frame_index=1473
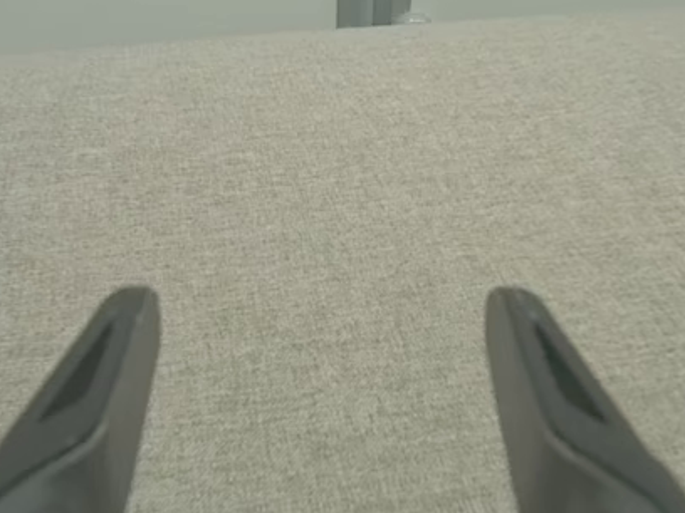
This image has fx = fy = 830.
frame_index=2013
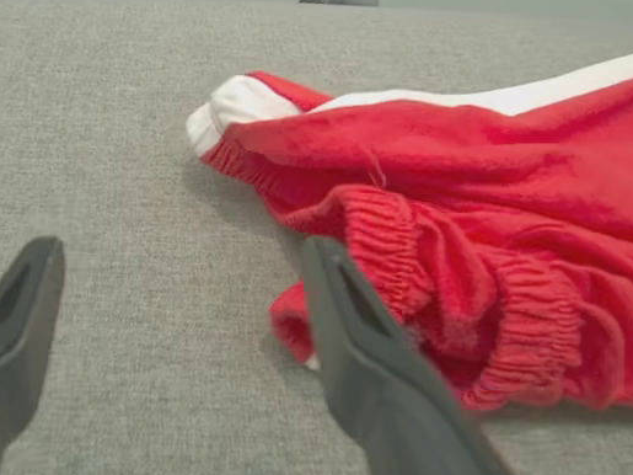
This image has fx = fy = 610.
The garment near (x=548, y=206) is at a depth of 20 centimeters.
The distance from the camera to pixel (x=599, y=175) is 21 centimeters.
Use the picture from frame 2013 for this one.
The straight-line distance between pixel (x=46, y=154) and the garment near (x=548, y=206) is 17 centimeters.
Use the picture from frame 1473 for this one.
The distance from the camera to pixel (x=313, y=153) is 27 centimeters.
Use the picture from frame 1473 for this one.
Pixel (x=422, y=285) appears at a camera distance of 22 centimeters.
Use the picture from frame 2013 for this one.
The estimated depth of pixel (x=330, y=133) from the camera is 19 centimeters.
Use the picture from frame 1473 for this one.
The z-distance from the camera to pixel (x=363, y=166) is 26 centimeters.
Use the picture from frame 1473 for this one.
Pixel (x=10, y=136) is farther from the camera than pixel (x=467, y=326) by 7 centimeters.
